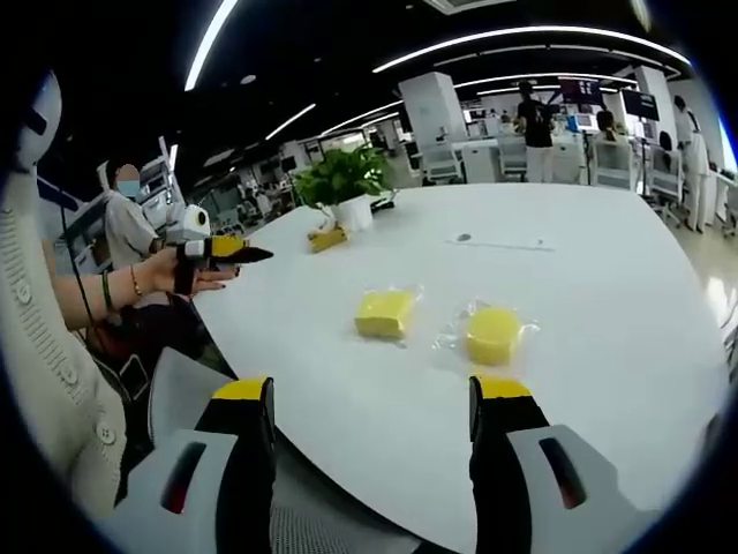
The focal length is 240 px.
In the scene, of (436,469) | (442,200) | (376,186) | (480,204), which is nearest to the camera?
(436,469)

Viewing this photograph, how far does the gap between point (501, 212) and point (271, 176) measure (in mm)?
6010

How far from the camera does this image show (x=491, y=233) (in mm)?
592

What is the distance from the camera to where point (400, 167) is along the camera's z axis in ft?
16.411

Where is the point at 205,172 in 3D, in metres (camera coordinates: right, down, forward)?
(-3.974, -2.443, 4.510)

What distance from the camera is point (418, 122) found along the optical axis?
15.275 feet

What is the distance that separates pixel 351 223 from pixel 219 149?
17.648 ft

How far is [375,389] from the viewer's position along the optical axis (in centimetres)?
32.0

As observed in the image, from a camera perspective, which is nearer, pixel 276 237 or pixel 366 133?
pixel 276 237

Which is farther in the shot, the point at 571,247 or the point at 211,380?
the point at 571,247

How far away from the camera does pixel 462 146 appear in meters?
2.800

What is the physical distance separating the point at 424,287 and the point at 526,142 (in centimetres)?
274.8

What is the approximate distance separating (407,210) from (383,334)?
26.85 inches

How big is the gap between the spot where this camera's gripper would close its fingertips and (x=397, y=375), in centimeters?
22.5

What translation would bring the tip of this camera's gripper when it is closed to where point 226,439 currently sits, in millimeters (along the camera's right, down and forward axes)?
(-59, -1, -72)

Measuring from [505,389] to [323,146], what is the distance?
6401 millimetres

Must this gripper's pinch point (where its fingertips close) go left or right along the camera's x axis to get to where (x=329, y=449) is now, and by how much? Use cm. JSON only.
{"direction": "left", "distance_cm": 6.5}

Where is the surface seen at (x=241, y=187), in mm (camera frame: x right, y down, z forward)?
(-3200, -2140, 5160)

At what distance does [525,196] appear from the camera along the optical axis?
2.457 ft

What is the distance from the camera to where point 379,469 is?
214mm

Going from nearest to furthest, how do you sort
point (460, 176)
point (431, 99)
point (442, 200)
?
point (442, 200) < point (460, 176) < point (431, 99)

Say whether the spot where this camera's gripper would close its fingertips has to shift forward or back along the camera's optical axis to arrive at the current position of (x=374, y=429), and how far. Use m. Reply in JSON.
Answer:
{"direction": "forward", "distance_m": 0.137}

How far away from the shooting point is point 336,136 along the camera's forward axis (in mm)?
5346

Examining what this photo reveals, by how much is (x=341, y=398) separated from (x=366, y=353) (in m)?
0.091

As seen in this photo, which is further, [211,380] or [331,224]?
[331,224]

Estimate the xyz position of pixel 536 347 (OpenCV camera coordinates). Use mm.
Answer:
(237, 106, 277)

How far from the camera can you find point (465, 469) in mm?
183
